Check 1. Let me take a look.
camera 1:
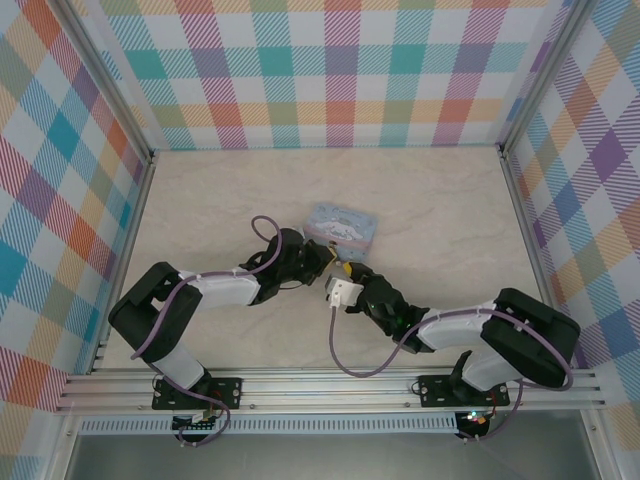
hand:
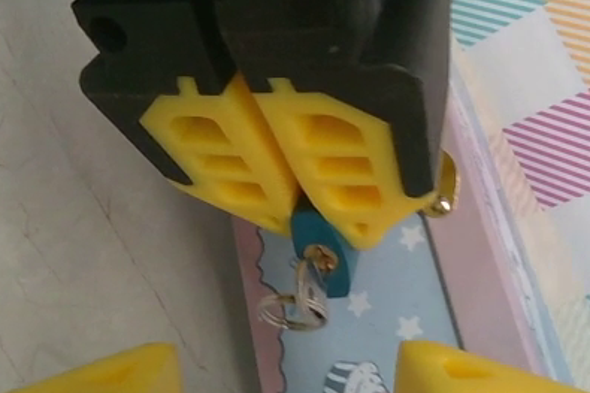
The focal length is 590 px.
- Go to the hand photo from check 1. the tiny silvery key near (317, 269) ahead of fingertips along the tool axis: 40 mm
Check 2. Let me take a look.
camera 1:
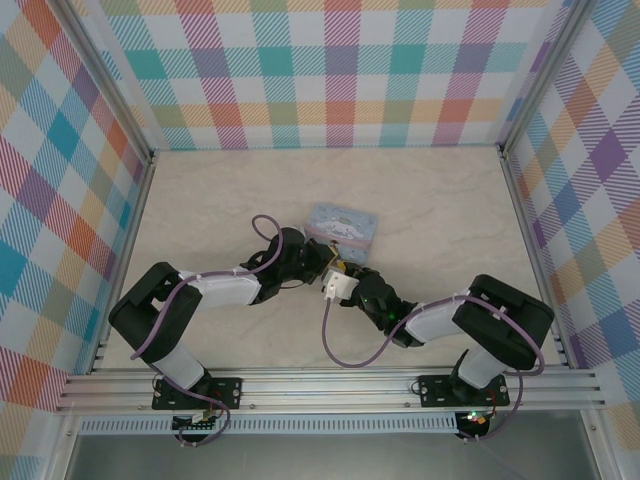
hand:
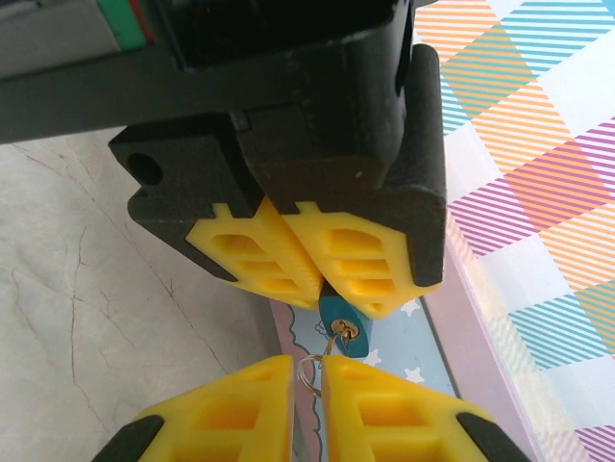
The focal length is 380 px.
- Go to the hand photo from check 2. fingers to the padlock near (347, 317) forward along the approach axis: 15 mm
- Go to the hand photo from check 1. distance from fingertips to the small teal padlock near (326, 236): 39 mm
